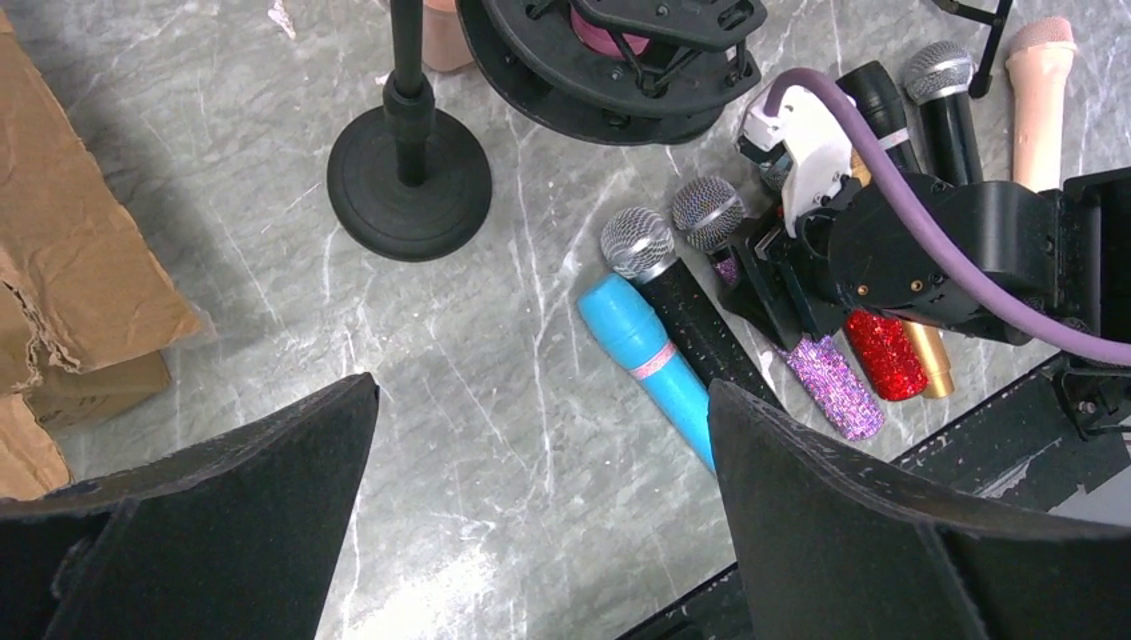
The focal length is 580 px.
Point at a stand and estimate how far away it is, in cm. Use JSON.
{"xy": [410, 170], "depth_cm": 35.7}
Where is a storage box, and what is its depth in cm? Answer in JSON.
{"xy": [96, 312], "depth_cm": 25.2}
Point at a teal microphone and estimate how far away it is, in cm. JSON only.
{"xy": [622, 320], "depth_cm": 39.1}
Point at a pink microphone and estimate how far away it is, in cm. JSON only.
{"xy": [1042, 50], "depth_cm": 51.4}
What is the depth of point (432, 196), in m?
0.39
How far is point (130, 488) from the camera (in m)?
0.08
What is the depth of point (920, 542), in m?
0.06
